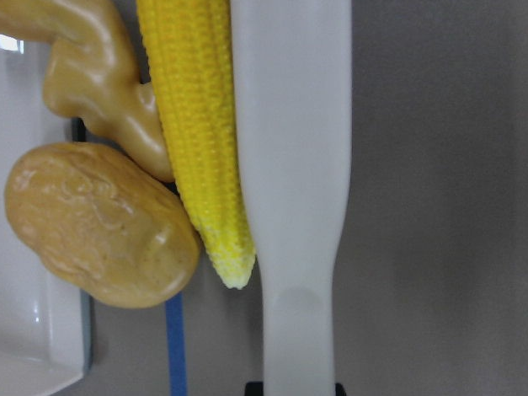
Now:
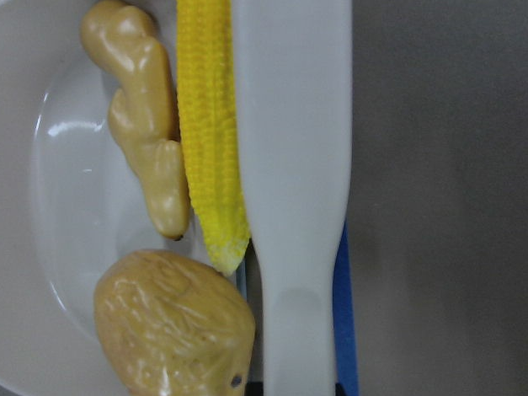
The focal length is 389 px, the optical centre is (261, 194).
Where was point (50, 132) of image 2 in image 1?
out of view
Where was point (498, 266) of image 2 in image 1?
hidden
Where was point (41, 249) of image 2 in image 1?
out of view
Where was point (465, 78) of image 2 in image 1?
hidden
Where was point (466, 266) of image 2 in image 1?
hidden
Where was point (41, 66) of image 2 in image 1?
out of view
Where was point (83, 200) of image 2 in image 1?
out of view
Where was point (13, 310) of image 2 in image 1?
out of view
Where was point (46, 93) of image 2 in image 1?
out of view
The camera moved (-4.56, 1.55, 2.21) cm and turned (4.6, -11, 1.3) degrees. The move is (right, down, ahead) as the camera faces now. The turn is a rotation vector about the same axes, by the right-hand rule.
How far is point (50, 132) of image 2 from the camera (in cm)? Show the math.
In image 1: out of view, so can't triangulate
Estimated depth ≈ 25.7 cm
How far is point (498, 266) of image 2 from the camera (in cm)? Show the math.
In image 1: hidden, so can't triangulate
Estimated depth ≈ 16.3 cm
